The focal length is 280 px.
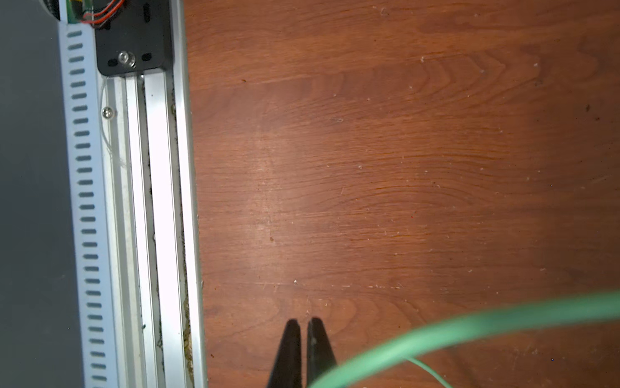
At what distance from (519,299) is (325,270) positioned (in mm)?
141

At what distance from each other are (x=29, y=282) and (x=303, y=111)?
32.4cm

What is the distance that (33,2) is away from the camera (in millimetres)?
259

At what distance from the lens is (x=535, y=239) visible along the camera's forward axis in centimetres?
20.6

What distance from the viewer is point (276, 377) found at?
0.236ft

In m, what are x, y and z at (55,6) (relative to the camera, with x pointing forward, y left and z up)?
(0.257, 0.249, 0.173)

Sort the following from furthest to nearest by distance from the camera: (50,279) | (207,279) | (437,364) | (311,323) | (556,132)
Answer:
(50,279), (207,279), (437,364), (556,132), (311,323)

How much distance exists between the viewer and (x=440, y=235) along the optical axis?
0.217m

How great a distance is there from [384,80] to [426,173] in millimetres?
74

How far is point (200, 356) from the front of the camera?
0.863 feet

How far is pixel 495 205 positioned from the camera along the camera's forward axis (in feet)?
0.683

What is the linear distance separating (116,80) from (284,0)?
0.168m

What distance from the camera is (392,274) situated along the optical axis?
0.741 ft

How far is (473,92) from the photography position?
0.667ft

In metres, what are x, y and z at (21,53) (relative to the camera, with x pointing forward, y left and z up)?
(0.266, 0.291, 0.133)

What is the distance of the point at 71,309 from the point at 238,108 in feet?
0.829

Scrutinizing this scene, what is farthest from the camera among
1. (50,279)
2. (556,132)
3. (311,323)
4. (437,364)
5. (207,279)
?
(50,279)

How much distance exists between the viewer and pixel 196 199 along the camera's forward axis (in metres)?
0.250

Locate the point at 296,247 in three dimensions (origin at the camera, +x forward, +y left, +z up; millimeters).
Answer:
(238, 12, -41)

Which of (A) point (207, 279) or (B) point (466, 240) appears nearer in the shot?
(B) point (466, 240)

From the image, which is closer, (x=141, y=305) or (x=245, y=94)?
(x=245, y=94)

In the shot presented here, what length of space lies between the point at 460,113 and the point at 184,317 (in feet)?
0.934

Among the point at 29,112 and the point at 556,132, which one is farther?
the point at 29,112
